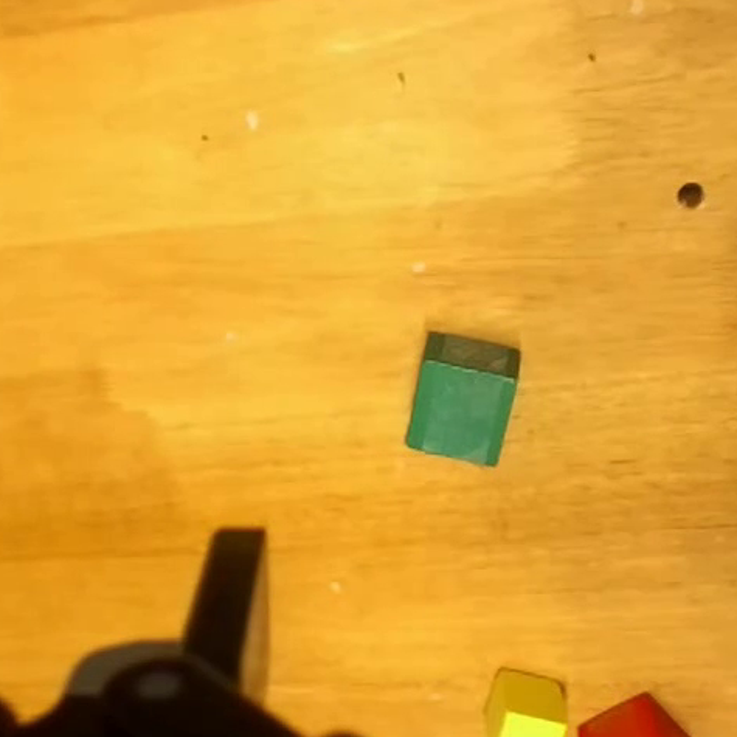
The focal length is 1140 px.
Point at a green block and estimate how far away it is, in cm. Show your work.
Position in the image: (469, 374)
Edge pixels: (451, 456), (476, 340)
Apparent span = √((476 − 451)² + (456 − 340)²) = 119 px
Real span ≈ 4.6 cm
Depth = focal length × real span ÷ apparent span = 1140 × 4.6 ÷ 119 = 44.1 cm
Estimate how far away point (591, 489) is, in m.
0.475
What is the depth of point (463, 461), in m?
0.444
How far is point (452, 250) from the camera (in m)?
0.431
